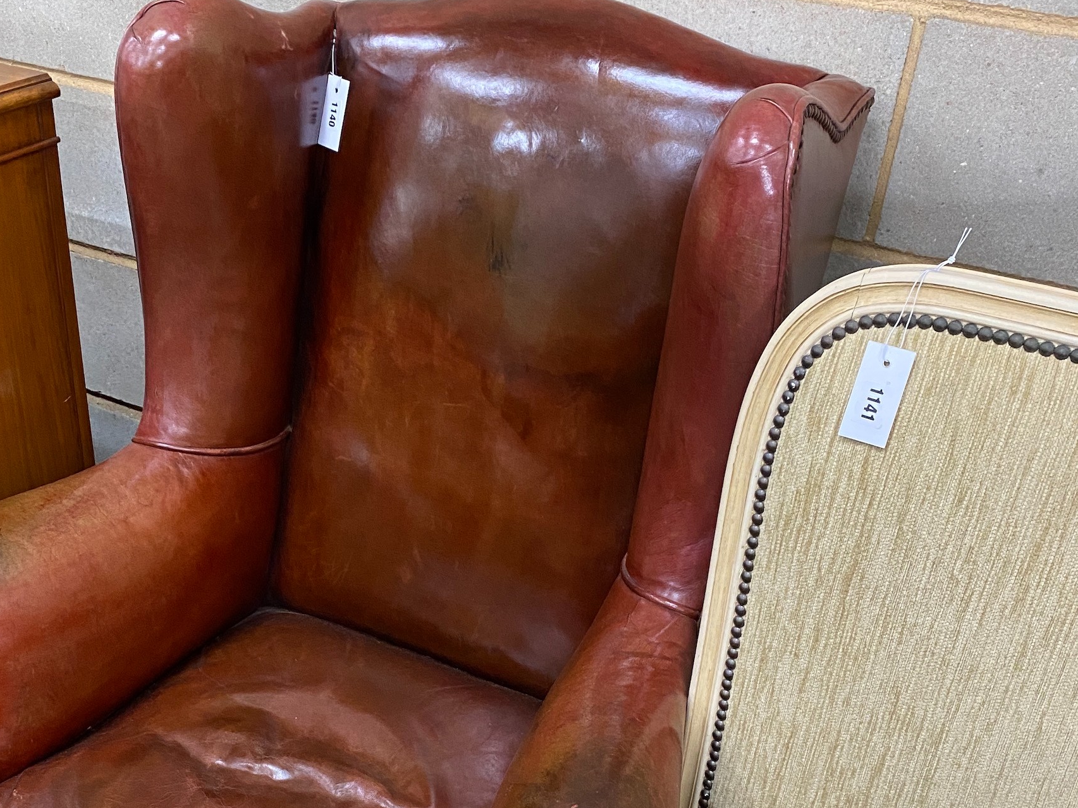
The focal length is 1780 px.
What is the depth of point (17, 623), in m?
1.58
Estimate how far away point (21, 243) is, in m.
1.79
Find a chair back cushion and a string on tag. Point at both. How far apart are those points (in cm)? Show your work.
Chair back cushion: pixel (494, 314), depth ≈ 165.5 cm
String on tag: pixel (915, 293), depth ≈ 127.5 cm
Offset across the image ≈ 28.9 cm
Depth offset = 165.5 - 127.5 = 38.0 cm
Distance = √(offset across the image² + depth offset²) = √(28.9² + 38.0²) = 47.7 cm
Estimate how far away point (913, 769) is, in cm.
135.9
